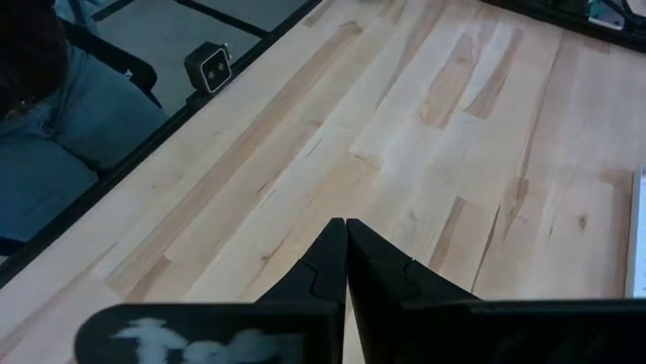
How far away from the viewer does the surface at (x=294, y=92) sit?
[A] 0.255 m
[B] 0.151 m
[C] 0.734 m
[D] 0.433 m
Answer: D
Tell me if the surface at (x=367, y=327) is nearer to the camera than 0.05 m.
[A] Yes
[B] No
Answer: B
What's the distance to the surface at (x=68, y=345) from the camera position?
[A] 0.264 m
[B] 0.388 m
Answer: A
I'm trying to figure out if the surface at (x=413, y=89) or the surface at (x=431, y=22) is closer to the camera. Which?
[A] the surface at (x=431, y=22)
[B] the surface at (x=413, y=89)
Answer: B
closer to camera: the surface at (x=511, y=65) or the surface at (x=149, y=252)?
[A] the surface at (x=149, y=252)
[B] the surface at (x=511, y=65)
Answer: A
